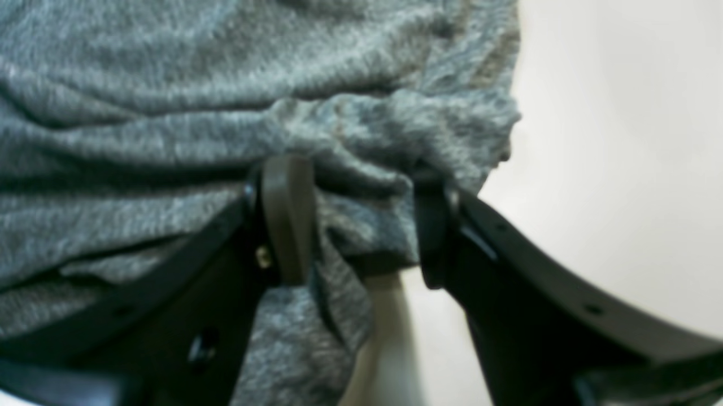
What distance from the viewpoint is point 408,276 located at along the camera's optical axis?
0.432 feet

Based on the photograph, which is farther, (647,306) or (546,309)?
(647,306)

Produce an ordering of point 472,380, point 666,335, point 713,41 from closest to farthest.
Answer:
point 666,335, point 472,380, point 713,41

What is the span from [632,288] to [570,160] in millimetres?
65

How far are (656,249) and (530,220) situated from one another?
6.4 centimetres

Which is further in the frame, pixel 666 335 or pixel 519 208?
pixel 519 208

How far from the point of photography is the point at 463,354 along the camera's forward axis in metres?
0.13

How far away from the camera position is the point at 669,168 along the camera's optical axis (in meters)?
0.16

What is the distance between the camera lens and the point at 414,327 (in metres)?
0.13

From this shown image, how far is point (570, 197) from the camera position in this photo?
0.15 metres

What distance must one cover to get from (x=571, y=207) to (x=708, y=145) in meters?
0.09

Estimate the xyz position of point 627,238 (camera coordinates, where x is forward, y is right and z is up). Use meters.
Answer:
(0.145, 0.126, -0.017)

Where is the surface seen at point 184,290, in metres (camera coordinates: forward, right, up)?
(0.060, -0.035, -0.017)

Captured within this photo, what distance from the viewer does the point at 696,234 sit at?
0.491 feet

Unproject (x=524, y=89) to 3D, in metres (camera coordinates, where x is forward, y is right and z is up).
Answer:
(0.160, 0.084, 0.059)

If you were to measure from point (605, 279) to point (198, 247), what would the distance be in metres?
0.17

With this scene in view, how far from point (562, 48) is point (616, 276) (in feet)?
0.40

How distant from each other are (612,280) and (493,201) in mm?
64

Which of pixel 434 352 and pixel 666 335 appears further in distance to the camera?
pixel 434 352

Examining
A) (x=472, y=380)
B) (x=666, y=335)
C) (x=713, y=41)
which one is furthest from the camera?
(x=713, y=41)

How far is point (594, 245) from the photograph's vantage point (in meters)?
0.14

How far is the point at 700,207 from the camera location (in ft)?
0.50

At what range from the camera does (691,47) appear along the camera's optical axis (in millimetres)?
175
